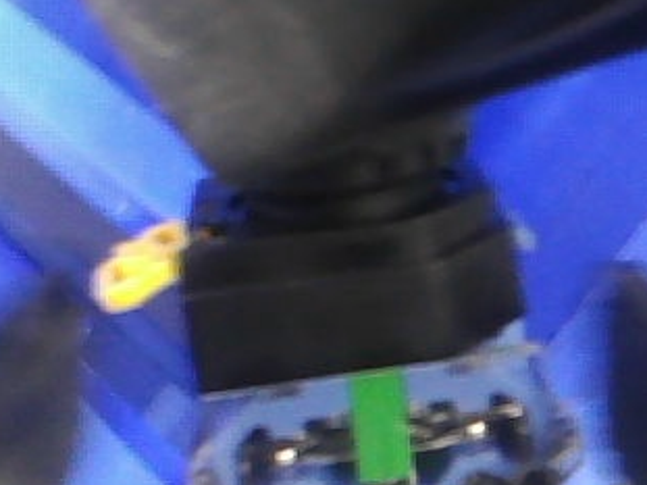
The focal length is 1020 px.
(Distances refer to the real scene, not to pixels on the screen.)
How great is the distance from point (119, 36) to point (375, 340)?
0.137 feet

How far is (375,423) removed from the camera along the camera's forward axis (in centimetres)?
11.1

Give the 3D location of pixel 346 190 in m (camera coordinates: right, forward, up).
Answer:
(0.002, 0.099, 0.005)

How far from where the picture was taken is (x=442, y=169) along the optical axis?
0.327 ft

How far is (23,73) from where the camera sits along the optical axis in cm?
20.7

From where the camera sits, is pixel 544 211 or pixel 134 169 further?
pixel 544 211

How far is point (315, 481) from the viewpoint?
114mm

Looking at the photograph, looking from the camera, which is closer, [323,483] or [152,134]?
[323,483]

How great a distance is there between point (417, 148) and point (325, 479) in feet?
0.130

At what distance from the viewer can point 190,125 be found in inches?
3.07

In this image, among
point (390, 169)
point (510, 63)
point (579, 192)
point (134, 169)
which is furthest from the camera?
point (579, 192)

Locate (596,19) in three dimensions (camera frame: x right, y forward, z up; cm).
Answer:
(1.8, 6.5, 1.4)

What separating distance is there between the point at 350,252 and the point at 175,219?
103 mm

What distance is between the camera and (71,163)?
20.6 centimetres

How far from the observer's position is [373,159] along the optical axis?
0.314 ft

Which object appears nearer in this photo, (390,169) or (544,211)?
(390,169)

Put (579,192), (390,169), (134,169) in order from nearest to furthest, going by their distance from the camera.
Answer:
(390,169) → (134,169) → (579,192)

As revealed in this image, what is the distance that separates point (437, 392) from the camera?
111mm

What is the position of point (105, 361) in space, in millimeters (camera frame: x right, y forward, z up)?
(-42, 204, -23)

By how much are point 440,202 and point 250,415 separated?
3.1cm

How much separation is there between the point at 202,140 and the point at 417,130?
2.3cm

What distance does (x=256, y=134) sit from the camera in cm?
7.6
